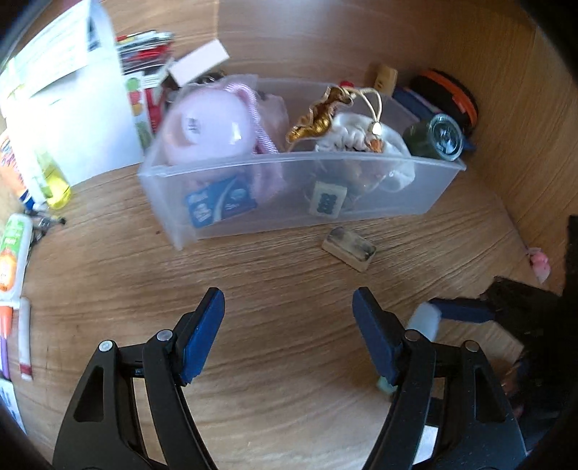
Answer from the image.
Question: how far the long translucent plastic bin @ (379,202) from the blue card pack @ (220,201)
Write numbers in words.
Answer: One hundred thirty-five millimetres

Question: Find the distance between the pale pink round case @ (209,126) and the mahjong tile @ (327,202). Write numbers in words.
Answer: One hundred four millimetres

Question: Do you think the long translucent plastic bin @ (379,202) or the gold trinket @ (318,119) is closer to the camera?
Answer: The gold trinket

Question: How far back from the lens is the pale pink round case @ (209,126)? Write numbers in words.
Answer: One hundred nineteen millimetres

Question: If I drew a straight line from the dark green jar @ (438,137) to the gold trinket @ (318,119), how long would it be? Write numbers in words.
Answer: One hundred ten millimetres

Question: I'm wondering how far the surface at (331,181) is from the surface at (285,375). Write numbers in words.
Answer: One hundred thirty-six millimetres

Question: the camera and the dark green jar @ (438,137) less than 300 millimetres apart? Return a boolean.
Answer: True

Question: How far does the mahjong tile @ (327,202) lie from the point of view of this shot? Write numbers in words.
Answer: One hundred seventy-two millimetres

